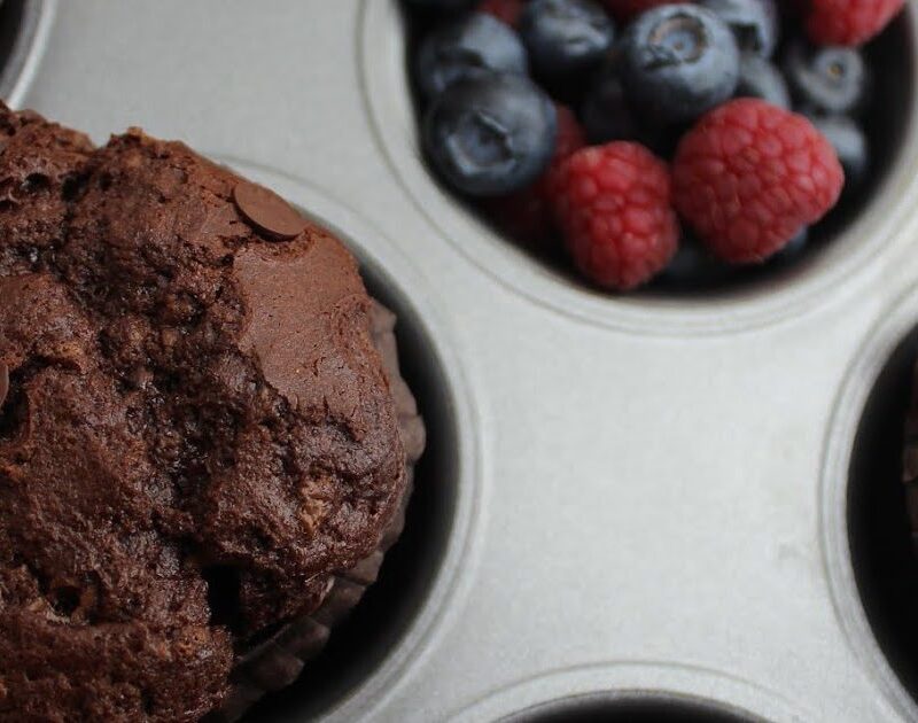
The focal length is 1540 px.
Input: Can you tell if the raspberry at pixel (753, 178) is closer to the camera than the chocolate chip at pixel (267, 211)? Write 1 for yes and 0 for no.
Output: 0
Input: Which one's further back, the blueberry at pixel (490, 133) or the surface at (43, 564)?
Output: The blueberry at pixel (490, 133).
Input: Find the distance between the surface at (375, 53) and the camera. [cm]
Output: 19.5 centimeters.
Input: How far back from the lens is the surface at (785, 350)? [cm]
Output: 18.9 centimeters.
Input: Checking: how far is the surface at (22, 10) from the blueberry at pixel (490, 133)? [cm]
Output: 6.2 centimeters.
